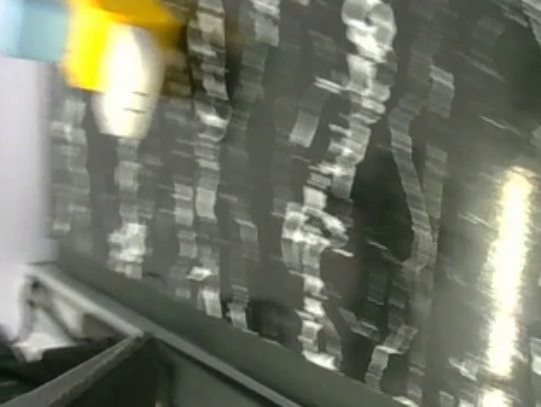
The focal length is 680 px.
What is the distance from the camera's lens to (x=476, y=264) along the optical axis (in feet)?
0.878

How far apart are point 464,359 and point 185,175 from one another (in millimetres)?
267

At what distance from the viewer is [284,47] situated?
38.1 cm

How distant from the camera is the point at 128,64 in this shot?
450mm

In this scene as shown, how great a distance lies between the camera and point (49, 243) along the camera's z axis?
30.15 inches

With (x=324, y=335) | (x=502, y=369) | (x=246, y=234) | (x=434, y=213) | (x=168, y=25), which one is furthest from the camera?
(x=168, y=25)

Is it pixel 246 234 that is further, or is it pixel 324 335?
pixel 246 234

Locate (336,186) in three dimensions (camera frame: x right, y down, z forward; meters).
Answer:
(0.034, -0.008, 0.344)

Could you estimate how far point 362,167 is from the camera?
1.075ft

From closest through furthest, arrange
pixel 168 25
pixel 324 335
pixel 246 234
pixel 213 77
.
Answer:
1. pixel 324 335
2. pixel 246 234
3. pixel 213 77
4. pixel 168 25

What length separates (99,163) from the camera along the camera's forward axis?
24.68 inches

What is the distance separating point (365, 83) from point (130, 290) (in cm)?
32.6

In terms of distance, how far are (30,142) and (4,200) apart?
0.074 m

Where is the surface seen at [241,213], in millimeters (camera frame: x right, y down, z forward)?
(-17, 7, 423)

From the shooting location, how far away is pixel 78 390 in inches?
4.49

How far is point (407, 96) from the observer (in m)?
0.301

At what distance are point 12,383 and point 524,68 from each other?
41.7 centimetres

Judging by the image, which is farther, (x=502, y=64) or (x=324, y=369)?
(x=324, y=369)

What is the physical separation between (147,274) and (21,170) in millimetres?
350

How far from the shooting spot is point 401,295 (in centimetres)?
30.5

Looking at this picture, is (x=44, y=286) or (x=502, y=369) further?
(x=44, y=286)

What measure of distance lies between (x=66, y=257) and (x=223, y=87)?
0.353m

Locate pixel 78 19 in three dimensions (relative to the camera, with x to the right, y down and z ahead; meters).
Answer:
(-0.126, -0.121, 0.482)
